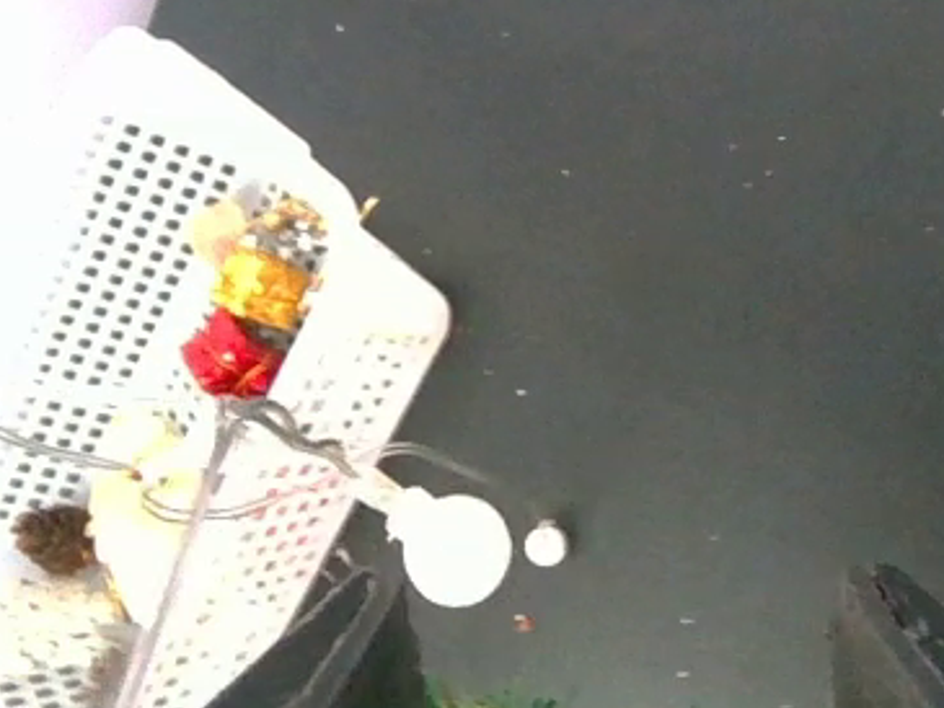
> Please find the distance between the bulb at x=456, y=538 and the gripper's fingertips.
approximately 349 millimetres
